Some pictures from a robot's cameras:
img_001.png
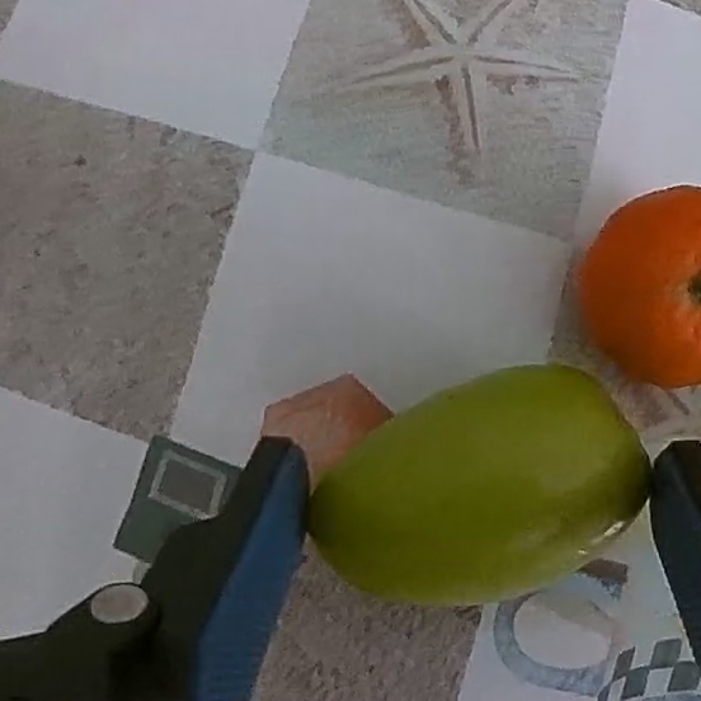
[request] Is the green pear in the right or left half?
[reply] Right
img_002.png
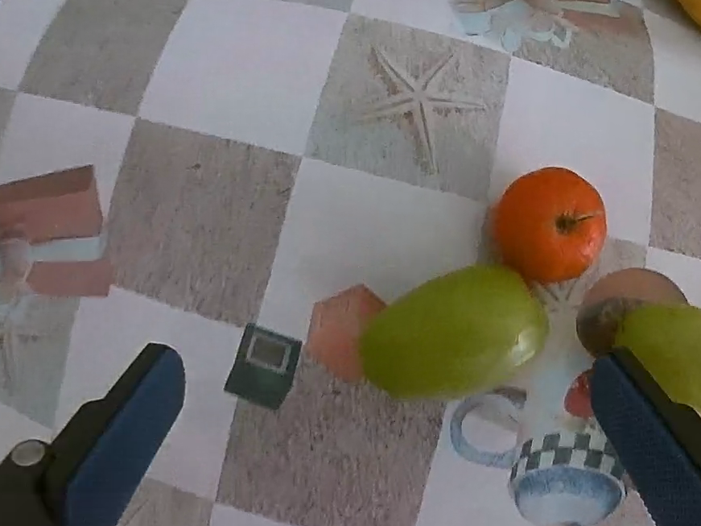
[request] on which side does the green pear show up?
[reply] Right
